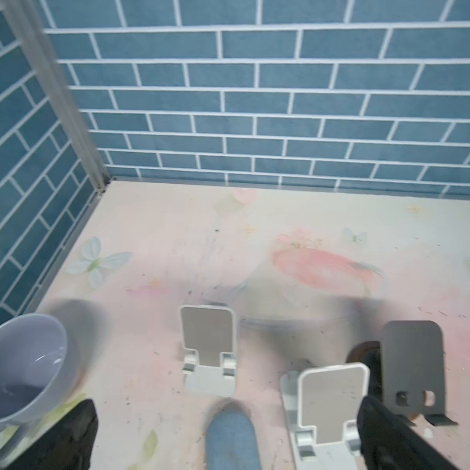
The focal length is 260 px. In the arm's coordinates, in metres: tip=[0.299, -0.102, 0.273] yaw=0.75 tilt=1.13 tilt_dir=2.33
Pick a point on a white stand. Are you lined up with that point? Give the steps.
White stand: pixel (207, 322)
Where the gripper would land if lowered straight down: (227, 455)
Error right in the image ≈ -0.020 m
Error up in the image ≈ 0.115 m
Image right, in the arm's axes = (cos(yaw), sin(yaw)) = (cos(0.75), sin(0.75)) = (0.732, 0.682)
Image up, in the arm's axes = (-sin(yaw), cos(yaw)) = (-0.682, 0.732)
Move = error right × image right + error up × image up = -0.020 × (0.732, 0.682) + 0.115 × (-0.682, 0.732) = (-0.093, 0.071) m
Target = tip + move = (0.299, -0.102) + (-0.093, 0.071) = (0.206, -0.031) m
Distance to move = √((-0.093)² + 0.071²) = 0.117 m
Lined up (within 0.02 m)? 0.117 ≥ 0.02, so no
